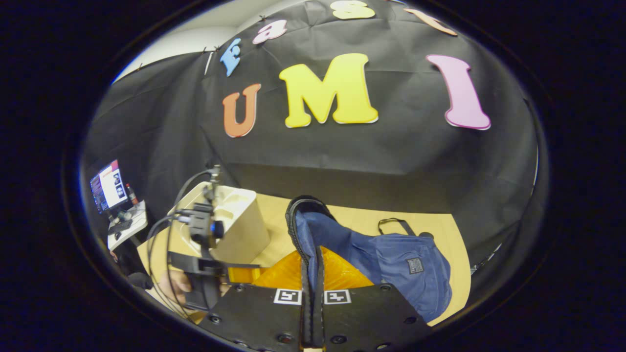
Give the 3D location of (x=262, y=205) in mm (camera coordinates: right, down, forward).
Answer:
(-239, 136, 696)

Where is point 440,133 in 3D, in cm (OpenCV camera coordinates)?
(40.0, -16.8, 35.3)

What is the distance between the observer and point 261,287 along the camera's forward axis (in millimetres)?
65

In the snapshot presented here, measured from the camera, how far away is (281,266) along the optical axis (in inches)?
4.07

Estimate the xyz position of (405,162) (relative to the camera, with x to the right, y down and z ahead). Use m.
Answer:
(0.301, -0.065, 0.452)

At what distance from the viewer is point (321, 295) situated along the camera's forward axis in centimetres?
6.6

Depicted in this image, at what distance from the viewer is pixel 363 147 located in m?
0.511

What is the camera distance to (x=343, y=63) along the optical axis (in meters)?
0.416

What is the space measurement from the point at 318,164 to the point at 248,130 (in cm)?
44.2

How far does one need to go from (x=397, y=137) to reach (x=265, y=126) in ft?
1.862

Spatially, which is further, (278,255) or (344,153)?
(344,153)

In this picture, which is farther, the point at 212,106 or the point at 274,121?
the point at 212,106

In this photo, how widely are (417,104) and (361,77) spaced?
21.7 cm

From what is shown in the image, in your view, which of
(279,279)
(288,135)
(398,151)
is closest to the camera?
(279,279)

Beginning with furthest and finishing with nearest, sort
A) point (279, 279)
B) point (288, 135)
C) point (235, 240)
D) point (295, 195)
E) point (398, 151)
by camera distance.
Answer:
point (295, 195), point (288, 135), point (398, 151), point (235, 240), point (279, 279)

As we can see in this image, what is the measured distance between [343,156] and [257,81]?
610mm

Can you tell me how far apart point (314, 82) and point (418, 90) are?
0.386m

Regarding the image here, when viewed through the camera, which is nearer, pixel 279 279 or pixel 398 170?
pixel 279 279

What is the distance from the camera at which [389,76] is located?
1.202 feet

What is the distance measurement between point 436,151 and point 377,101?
269 mm

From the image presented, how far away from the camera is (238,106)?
710 mm

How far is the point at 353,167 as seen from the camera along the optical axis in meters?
0.549

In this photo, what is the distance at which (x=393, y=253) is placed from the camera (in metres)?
0.289
